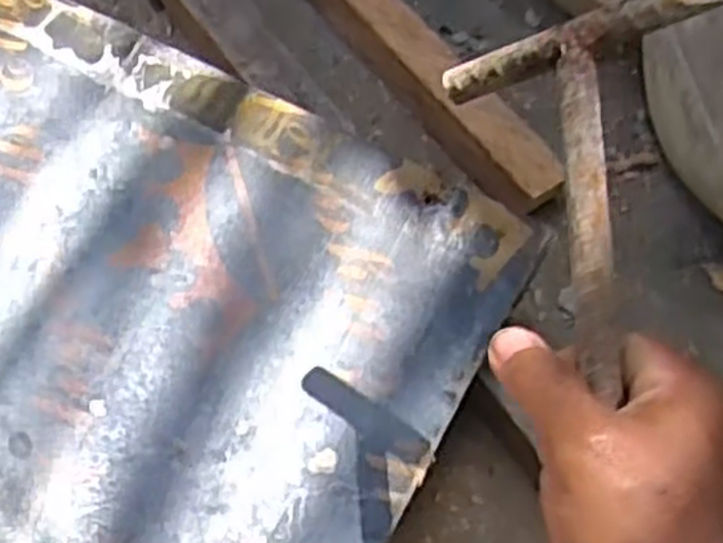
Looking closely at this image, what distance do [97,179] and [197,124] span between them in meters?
0.076

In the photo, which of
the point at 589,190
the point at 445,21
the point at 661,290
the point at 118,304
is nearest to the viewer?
the point at 589,190

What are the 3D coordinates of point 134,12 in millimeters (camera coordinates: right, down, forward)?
(-195, -222, 796)

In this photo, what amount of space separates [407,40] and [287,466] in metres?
0.373

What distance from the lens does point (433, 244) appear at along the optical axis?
0.590m

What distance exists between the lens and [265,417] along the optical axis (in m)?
0.540

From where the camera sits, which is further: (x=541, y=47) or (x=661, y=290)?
(x=661, y=290)

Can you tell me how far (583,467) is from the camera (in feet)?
0.978

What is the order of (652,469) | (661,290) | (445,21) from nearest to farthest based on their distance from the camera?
1. (652,469)
2. (661,290)
3. (445,21)

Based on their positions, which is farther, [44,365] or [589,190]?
[44,365]

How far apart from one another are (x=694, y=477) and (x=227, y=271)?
34.6 centimetres

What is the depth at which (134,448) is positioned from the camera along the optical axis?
20.92 inches

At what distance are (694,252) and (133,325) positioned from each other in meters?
0.434

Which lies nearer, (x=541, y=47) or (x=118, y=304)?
(x=541, y=47)

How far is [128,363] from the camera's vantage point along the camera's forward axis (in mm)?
553

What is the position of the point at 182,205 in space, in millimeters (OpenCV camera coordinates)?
(-115, -43, 598)

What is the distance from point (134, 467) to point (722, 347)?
437 mm

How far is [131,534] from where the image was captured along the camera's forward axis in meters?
0.512

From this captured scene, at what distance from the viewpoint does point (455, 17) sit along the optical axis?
32.05 inches

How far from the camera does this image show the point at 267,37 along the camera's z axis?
73.5 centimetres

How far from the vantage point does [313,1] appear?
0.793 m

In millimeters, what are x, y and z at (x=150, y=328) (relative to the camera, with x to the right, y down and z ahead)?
(-128, 35, 562)

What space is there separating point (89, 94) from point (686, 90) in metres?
0.421
